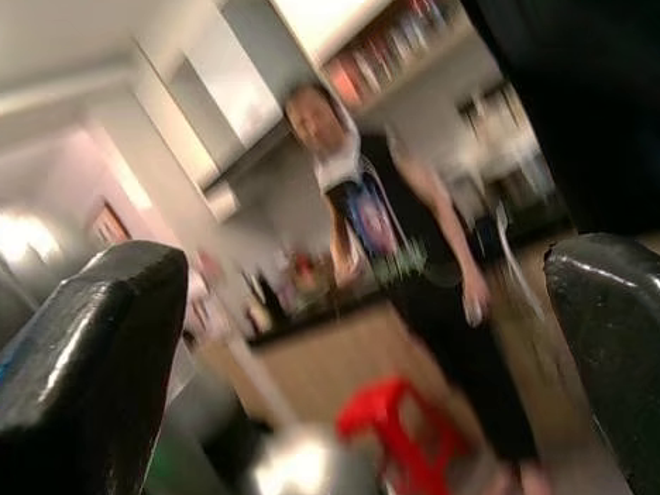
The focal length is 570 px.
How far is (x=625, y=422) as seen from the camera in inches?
3.02

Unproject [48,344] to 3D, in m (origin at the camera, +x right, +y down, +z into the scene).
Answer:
(-0.032, 0.011, 0.066)

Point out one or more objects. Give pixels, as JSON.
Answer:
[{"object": "blurred person", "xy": [406, 294]}]

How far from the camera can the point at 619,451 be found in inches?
3.11

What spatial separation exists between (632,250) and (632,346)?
0.048 ft

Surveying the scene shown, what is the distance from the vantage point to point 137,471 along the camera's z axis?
0.078 m

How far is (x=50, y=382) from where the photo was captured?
62 mm

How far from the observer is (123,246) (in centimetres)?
9.3

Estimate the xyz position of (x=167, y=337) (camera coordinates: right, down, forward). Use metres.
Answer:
(-0.025, 0.014, 0.089)

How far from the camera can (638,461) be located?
2.94 inches

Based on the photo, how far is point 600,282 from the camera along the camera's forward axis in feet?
0.263

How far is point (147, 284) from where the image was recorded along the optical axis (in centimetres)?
8.1

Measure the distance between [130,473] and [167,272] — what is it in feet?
0.092
